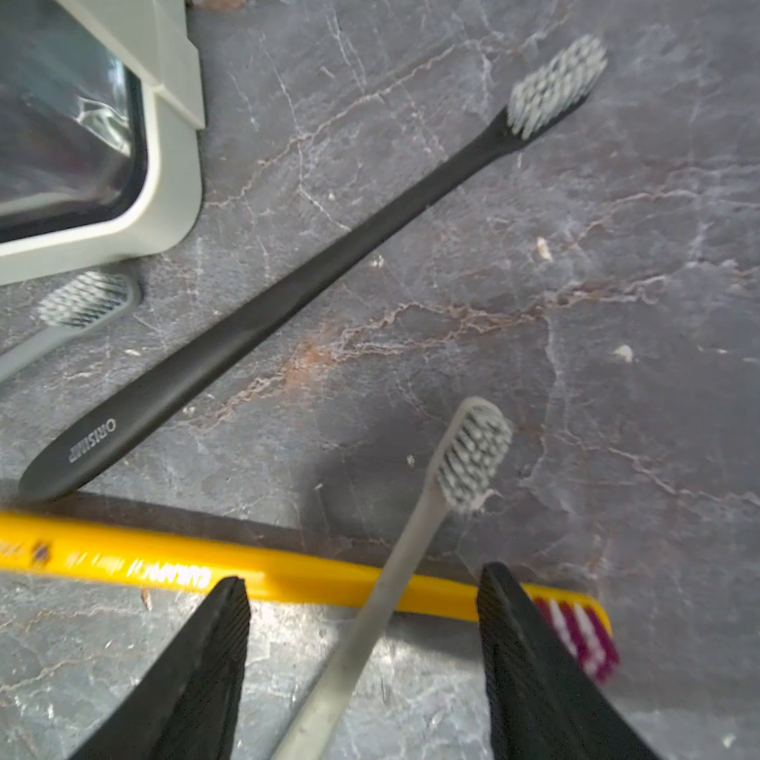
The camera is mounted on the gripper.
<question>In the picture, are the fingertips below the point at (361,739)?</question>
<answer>No.</answer>
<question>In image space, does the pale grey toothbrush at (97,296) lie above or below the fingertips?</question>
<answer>In the photo, the pale grey toothbrush at (97,296) is above the fingertips.</answer>
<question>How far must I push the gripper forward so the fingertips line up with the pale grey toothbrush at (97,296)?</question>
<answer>4.6 cm or so.</answer>
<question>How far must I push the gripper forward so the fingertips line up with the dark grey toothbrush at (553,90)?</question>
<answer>5.8 cm or so.</answer>
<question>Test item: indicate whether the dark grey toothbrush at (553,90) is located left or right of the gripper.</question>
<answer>It's right for the dark grey toothbrush at (553,90).</answer>
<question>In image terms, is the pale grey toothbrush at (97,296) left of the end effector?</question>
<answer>yes</answer>
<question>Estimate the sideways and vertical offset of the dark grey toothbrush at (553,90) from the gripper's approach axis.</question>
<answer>Move 4.7 cm to the right and 9.8 cm up.</answer>
